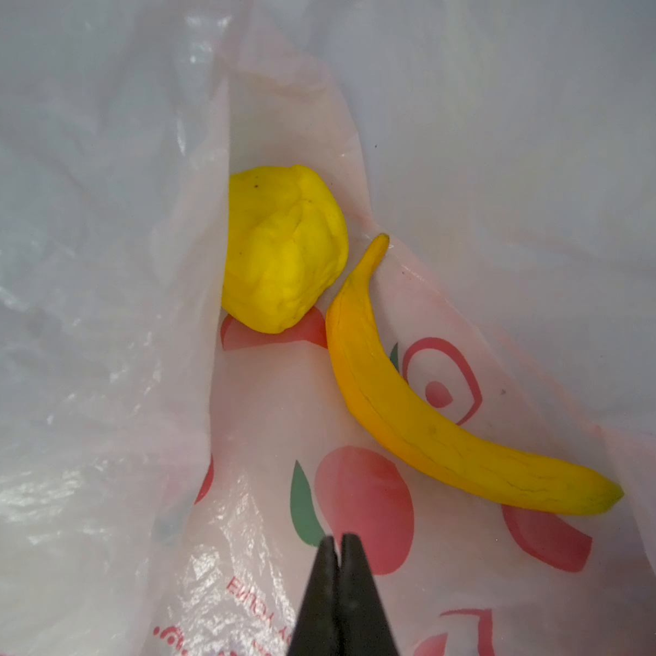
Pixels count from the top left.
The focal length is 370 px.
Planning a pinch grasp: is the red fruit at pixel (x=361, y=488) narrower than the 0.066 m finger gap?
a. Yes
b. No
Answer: a. Yes
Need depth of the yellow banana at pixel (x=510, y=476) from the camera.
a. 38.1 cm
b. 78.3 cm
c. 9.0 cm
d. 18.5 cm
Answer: d. 18.5 cm
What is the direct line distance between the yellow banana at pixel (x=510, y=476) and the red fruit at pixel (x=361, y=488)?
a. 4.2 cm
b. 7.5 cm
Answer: b. 7.5 cm
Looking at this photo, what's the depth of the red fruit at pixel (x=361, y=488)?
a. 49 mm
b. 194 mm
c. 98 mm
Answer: b. 194 mm
